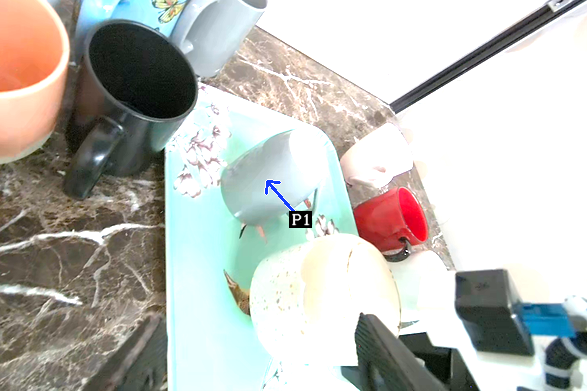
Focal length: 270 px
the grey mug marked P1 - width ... 7.7 centimetres
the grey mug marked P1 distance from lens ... 26.2 centimetres
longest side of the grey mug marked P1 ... 11.8 centimetres
